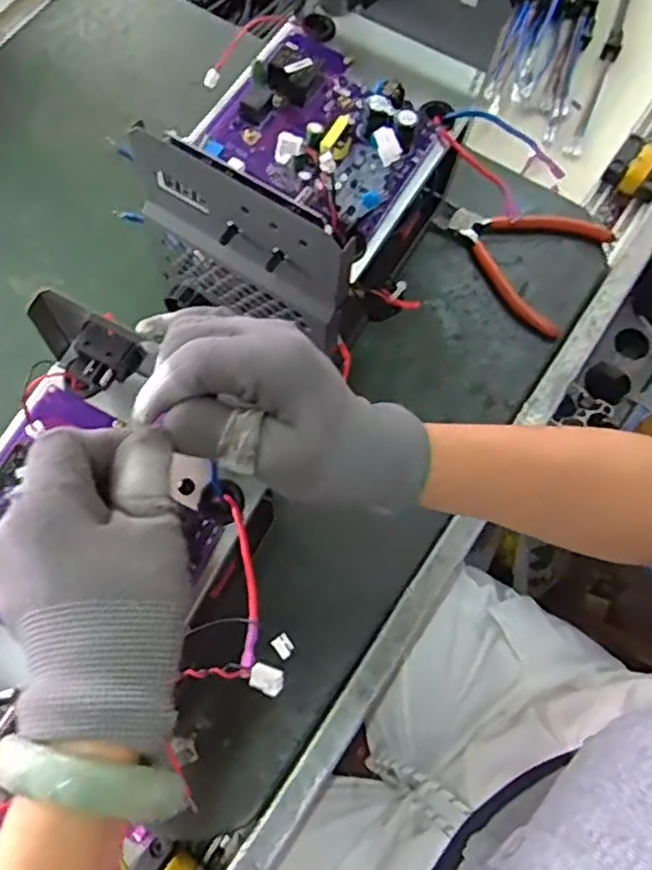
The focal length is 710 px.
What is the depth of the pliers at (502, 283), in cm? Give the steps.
Opposite edges: (447, 227), (614, 240)
Physical size parallel to the image plane ≈ 13.8 cm
Size in the image = √((614 − 447)² + (240 − 227)²) = 168 px
Depth = focal length × physical size / size in the image = 710 × 13.8 / 168 = 58.3 cm
